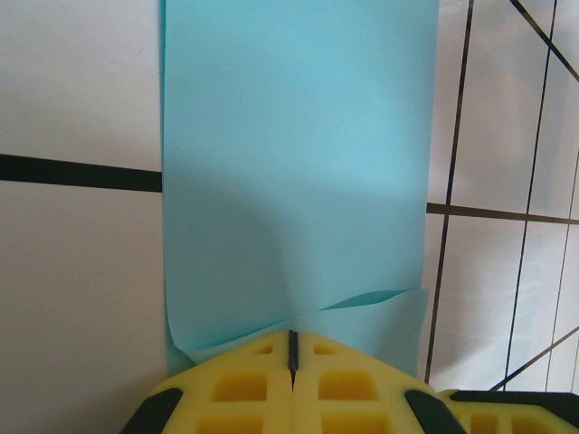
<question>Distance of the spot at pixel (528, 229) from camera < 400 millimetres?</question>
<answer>yes</answer>
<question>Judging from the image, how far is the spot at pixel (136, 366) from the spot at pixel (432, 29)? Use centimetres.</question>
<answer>13.8 centimetres</answer>
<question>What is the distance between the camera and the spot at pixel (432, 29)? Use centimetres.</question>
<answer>12.5 centimetres</answer>
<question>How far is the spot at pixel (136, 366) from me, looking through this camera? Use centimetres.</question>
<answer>7.1 centimetres</answer>
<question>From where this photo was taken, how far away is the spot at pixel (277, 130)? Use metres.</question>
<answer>0.087 metres</answer>
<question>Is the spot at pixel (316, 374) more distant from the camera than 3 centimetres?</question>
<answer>yes</answer>
